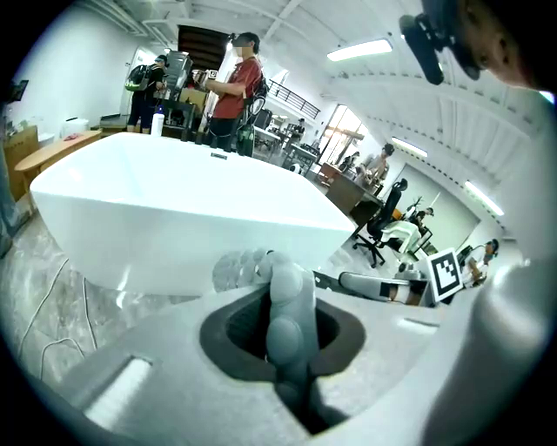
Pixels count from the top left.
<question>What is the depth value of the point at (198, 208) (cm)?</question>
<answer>29.4</answer>
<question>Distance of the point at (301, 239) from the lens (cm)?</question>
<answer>50.6</answer>
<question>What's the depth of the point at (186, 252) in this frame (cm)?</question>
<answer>35.2</answer>
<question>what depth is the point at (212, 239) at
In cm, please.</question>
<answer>35.3</answer>
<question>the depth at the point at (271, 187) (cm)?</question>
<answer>102.5</answer>
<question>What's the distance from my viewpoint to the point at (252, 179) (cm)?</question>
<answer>93.0</answer>
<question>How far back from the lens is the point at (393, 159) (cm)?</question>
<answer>394.3</answer>
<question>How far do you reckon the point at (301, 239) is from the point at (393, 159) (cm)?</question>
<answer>616.7</answer>
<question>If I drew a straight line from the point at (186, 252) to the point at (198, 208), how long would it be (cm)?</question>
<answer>16.4</answer>
